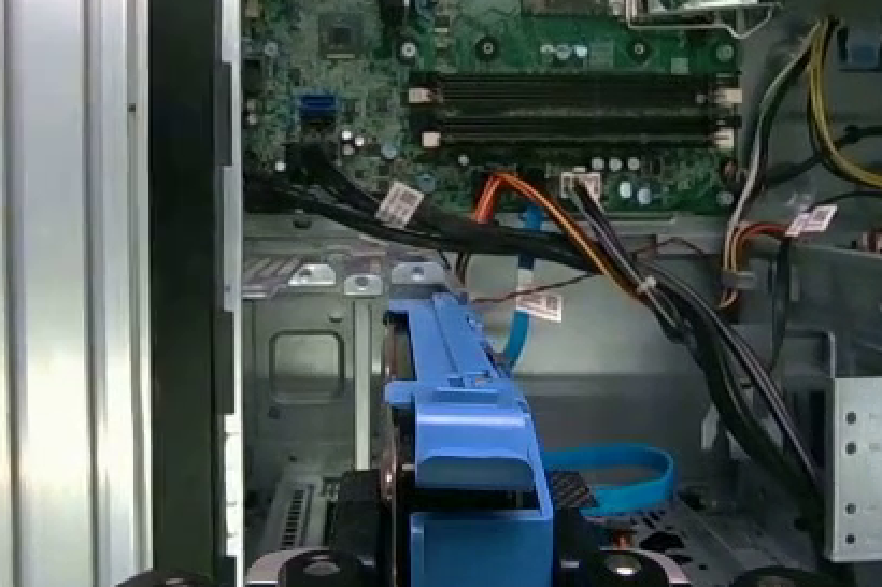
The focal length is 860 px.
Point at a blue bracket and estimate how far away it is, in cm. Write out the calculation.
Location: (485, 542)
Edge pixels: (416, 497), (545, 485)
Size in the image = √((545 - 416)² + (497 - 485)²) = 130 px
Real size ≈ 2.0 cm
Depth = focal length · real size / size in the image = 860 · 2.0 / 130 = 13.2 cm
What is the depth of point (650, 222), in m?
0.42
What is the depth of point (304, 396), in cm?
42.7
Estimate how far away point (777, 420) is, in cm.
32.6
